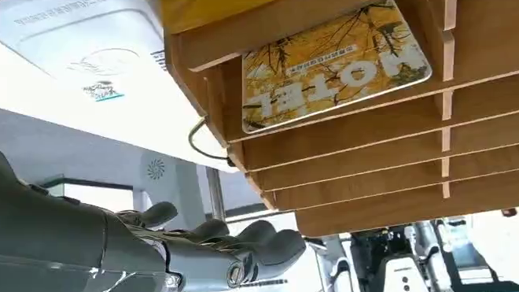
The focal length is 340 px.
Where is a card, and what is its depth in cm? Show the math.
Location: (333, 64)
Opposite edges: (243, 91), (414, 37)
Apparent size = sqrt((414 - 243)**2 + (91 - 37)**2) = 179 px
True size ~ 5.4 cm
Distance from the camera = focal length * true size / apparent size = 340 * 5.4 / 179 = 10.3 cm
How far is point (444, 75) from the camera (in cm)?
13.8
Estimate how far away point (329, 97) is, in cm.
10.1
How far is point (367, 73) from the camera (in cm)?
9.9
